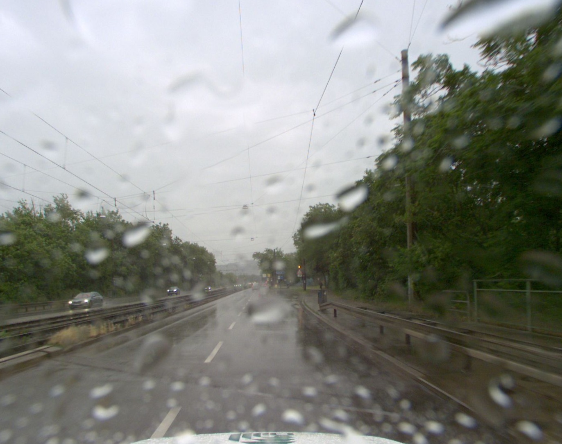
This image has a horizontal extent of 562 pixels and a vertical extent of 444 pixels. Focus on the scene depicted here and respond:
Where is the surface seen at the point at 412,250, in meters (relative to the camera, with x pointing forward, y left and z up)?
(18.12, -5.84, -1.30)

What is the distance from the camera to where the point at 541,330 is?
9.95m

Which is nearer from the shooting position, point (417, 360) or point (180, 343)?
point (417, 360)

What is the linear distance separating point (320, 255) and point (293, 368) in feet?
179

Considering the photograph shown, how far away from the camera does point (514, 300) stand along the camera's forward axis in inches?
510

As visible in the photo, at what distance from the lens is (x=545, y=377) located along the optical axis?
4119mm

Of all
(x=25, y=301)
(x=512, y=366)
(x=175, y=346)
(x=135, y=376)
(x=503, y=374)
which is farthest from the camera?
(x=25, y=301)

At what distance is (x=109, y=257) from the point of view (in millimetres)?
66759

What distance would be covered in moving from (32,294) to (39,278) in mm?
2955

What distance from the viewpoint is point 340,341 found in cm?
1003

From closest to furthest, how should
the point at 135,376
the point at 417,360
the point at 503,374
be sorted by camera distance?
the point at 503,374 → the point at 135,376 → the point at 417,360

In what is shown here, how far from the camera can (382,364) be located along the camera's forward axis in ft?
23.8

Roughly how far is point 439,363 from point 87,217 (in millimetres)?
82179

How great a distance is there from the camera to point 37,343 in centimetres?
931

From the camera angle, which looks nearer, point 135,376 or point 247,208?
point 135,376

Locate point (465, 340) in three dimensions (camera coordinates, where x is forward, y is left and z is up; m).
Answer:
(5.78, -2.69, -1.71)

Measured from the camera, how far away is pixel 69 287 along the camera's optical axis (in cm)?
5151

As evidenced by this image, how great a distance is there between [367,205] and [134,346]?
21.6m

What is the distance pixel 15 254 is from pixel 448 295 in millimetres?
39385

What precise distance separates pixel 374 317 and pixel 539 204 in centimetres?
654

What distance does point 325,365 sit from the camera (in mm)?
7159

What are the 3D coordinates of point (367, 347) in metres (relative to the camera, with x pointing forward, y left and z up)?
(8.81, -1.96, -2.83)

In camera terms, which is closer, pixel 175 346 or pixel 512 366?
pixel 512 366
